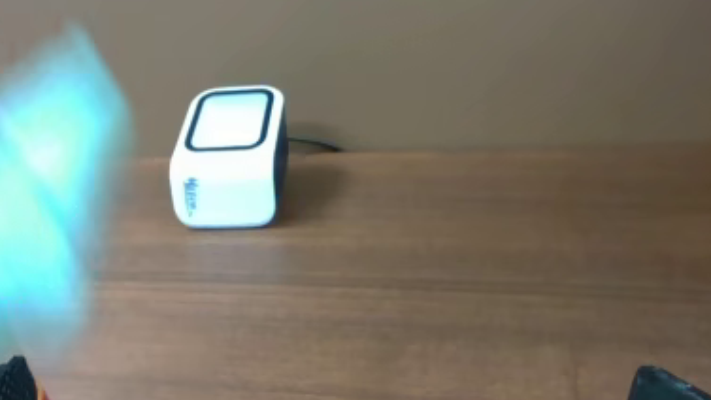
What depth would a depth sensor at the camera report for the spot at pixel (398, 183) in inches? No need to be exact.
22
Judging by depth only, is the spot at pixel (323, 250) nearer to the viewer than the spot at pixel (564, 40)? True or false?
true
Can you tell me which is farther away, the spot at pixel (527, 153) or the spot at pixel (140, 300)?
spot at pixel (527, 153)
